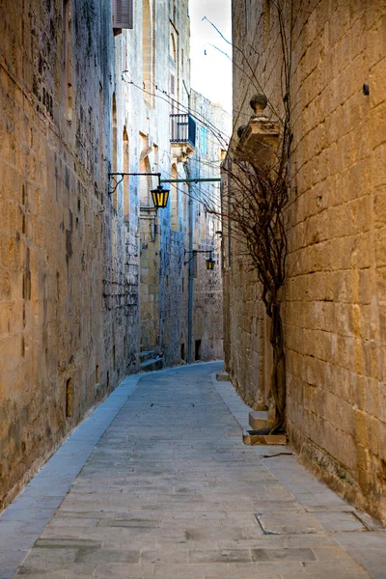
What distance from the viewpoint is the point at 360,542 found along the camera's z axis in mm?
3826

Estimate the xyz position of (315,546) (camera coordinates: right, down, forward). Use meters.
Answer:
(0.66, 1.40, 3.82)

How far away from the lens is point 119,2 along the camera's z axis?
1402cm

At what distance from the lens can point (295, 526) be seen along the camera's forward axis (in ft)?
13.8

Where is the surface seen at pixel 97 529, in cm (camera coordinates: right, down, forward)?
(-56, 142, 416)

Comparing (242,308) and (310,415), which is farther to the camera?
(242,308)

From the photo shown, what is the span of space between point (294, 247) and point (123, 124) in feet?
31.0

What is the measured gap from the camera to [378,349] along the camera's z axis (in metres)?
4.23

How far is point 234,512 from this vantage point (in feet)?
15.0

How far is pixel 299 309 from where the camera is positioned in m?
6.38

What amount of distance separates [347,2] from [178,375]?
13.7 metres

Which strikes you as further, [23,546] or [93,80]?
[93,80]

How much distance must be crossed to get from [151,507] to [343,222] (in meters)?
2.35

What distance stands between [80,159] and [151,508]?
17.6 feet

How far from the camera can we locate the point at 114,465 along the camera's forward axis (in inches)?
240

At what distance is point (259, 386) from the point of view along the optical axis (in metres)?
9.42

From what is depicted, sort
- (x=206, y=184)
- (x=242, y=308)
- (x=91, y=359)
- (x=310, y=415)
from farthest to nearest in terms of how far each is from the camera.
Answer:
(x=206, y=184) → (x=242, y=308) → (x=91, y=359) → (x=310, y=415)

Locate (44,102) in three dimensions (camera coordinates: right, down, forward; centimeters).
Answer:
(-134, -169, 638)

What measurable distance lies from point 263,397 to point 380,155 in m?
5.32

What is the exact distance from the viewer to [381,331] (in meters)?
4.19

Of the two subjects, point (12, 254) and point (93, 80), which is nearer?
point (12, 254)

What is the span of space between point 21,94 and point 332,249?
2616 millimetres

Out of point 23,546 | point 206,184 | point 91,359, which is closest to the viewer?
point 23,546
